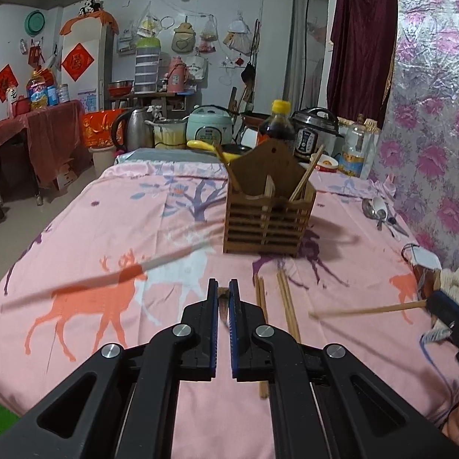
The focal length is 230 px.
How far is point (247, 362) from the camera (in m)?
0.066
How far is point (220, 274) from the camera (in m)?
0.372
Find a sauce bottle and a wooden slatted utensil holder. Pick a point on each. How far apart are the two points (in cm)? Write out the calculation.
Sauce bottle: pixel (276, 124), depth ~ 37.6 cm
Wooden slatted utensil holder: pixel (269, 213), depth ~ 37.6 cm
Gap across the image ~ 16.5 cm
Depth gap = 37.6 - 37.6 = 0.0 cm
Straight-line distance = sqrt(gap across the image**2 + depth gap**2) = sqrt(16.5**2 + 0.0**2) = 16.5 cm
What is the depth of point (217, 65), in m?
2.025
